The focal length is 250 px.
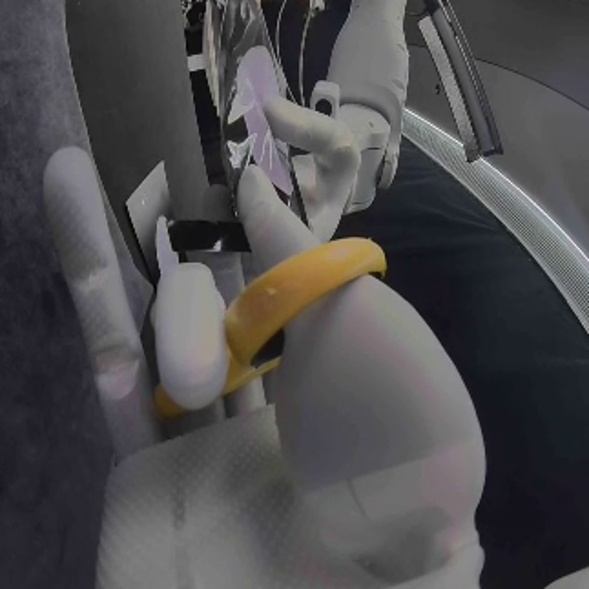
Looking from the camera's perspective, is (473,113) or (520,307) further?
(520,307)

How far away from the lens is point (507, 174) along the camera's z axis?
43.86 inches

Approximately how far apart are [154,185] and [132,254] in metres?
0.103

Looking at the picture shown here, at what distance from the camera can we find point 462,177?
1588mm

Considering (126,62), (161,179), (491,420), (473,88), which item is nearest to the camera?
(126,62)

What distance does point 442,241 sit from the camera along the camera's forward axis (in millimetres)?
1240

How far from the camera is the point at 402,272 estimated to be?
1136mm

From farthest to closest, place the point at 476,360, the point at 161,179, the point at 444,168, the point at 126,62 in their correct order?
the point at 444,168
the point at 476,360
the point at 161,179
the point at 126,62

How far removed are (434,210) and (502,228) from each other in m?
0.516

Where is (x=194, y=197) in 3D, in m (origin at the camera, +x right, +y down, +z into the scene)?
(-0.225, -0.171, 0.507)

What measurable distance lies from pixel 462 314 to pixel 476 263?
1.188 ft

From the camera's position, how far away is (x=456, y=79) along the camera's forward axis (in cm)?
46.8

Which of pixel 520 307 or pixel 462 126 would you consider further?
pixel 520 307

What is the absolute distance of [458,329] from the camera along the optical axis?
0.913 metres

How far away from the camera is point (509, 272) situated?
3.440 feet

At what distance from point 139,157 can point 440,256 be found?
1348mm

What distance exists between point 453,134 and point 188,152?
1.966 metres

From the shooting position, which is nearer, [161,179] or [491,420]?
[161,179]

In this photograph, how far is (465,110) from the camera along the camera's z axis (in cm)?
49.8

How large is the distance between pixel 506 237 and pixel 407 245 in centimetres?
76.7

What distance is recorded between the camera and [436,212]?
140.2 centimetres

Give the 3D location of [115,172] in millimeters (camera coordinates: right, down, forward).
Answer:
(-192, -102, 210)

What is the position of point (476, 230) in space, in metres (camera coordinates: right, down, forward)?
(1.157, -0.322, 1.276)
